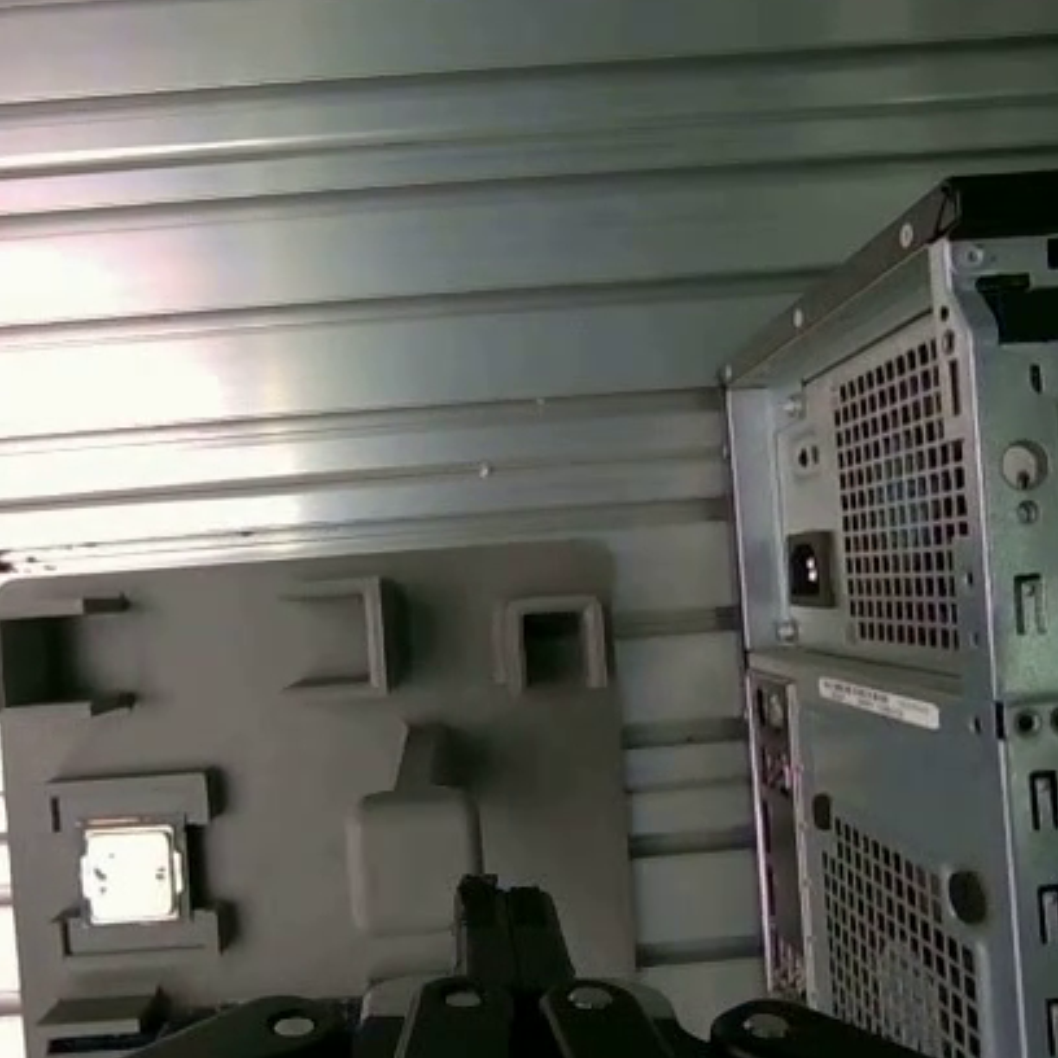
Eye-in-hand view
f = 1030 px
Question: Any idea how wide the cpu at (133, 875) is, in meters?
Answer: About 0.035 m

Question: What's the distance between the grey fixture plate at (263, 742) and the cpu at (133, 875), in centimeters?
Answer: About 6.2 cm

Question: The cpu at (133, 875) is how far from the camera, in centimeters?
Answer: About 34.9 cm

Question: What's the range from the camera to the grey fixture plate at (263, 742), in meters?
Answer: About 0.362 m

